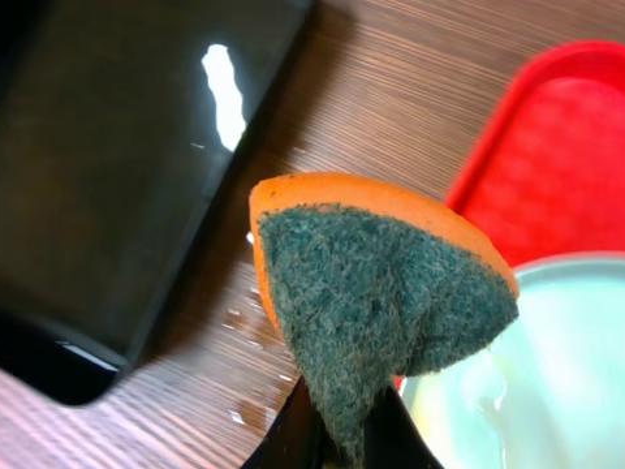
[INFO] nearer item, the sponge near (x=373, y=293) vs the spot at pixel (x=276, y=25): the sponge near (x=373, y=293)
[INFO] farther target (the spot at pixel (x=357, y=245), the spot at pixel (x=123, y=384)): the spot at pixel (x=123, y=384)
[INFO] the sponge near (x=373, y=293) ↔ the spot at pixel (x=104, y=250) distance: 8.9 in
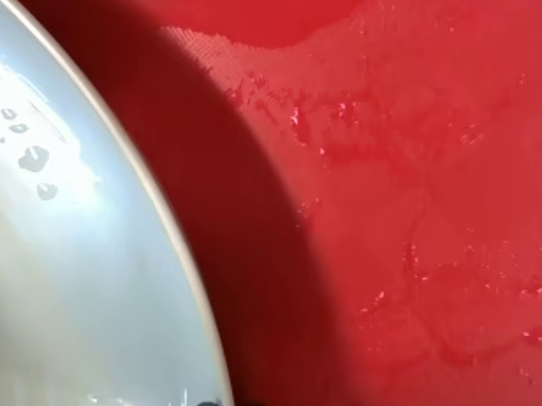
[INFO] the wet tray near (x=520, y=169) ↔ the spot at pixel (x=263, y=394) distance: 2.1 in
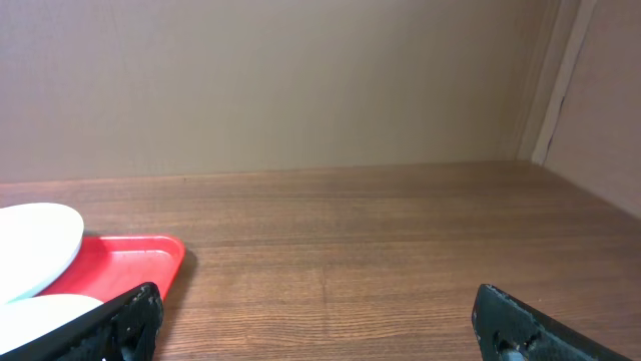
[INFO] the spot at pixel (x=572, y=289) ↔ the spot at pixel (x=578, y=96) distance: 16.2 in
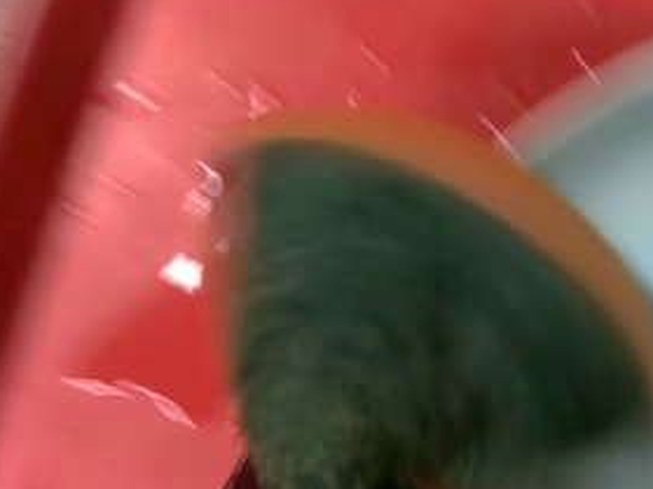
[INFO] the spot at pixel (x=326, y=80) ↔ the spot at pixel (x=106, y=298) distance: 2.1 in
